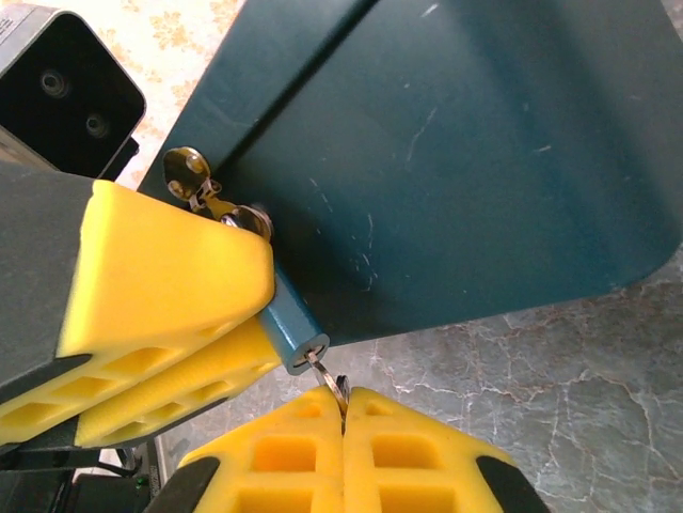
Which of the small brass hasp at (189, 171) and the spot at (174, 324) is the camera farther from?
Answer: Probably the small brass hasp at (189, 171).
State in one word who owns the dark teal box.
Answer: Unknown
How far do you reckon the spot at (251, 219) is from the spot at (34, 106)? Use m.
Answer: That's roughly 0.080 m.
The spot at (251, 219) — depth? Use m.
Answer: The depth is 0.098 m.
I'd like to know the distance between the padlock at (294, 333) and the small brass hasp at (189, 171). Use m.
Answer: 0.049 m
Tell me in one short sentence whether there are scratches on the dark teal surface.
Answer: Yes, the dark teal surface has several light scratches.
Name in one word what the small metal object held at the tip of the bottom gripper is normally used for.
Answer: Unlocking
